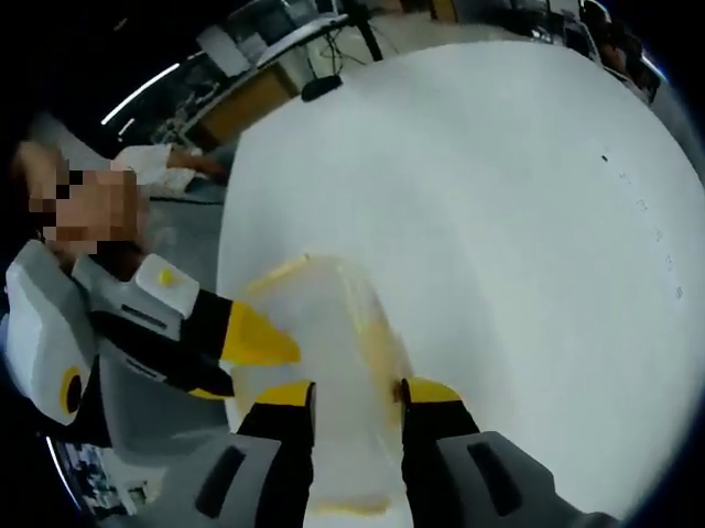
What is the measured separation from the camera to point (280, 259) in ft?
0.88

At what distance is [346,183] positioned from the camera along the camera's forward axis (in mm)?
271

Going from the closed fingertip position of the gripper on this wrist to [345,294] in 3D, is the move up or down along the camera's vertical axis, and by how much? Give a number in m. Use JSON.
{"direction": "up", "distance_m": 0.034}

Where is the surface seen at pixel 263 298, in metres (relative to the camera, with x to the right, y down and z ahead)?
(-0.110, 0.032, 0.258)

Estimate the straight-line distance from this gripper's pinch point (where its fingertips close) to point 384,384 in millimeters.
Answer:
66

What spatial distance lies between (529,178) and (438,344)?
0.20m

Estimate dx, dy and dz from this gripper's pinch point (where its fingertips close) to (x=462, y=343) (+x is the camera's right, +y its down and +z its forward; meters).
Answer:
(0.073, 0.003, 0.040)

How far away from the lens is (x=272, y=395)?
0.275ft

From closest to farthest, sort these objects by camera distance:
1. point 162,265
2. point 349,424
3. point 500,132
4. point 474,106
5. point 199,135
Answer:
point 162,265
point 349,424
point 500,132
point 474,106
point 199,135

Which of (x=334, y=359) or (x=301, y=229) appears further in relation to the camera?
(x=301, y=229)

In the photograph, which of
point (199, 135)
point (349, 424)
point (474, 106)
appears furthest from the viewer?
point (199, 135)

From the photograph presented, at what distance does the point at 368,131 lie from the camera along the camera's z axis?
29.5 cm

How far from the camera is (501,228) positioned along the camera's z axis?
18.5 centimetres

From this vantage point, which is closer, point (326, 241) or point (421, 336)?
point (421, 336)

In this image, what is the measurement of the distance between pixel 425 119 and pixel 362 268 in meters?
0.23

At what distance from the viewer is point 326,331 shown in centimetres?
21.5

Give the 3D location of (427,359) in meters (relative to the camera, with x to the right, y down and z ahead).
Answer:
(0.058, 0.071, 0.174)

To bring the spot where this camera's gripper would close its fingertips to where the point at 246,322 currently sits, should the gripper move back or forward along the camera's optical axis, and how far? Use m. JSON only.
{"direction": "back", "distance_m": 0.027}

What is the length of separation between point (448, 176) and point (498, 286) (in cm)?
12.8

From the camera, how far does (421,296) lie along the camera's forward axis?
194mm

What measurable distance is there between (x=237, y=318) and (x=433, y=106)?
1.195 ft

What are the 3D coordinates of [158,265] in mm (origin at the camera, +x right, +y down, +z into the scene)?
(-88, -3, 75)

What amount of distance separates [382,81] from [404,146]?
0.773ft

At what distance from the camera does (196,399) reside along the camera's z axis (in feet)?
0.74

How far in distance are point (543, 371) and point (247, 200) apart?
1.454ft

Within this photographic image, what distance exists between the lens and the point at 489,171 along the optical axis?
0.21 m
